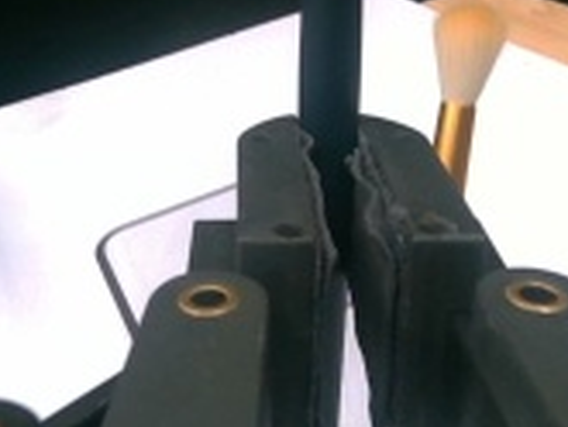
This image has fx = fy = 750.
Q: Out of point (x=555, y=259) and point (x=469, y=242), which is closer in? Tell me briefly.
A: Checking point (x=555, y=259) against point (x=469, y=242), the one with less depth is point (x=469, y=242).
Q: Find the distance between point (x=555, y=259) and point (x=173, y=308). Tell me briefly.
A: Going straight from point (x=555, y=259) to point (x=173, y=308) covers 25.1 centimeters.
Q: Is point (x=139, y=184) out past 25 centimeters from the camera? (Y/N)
A: Y
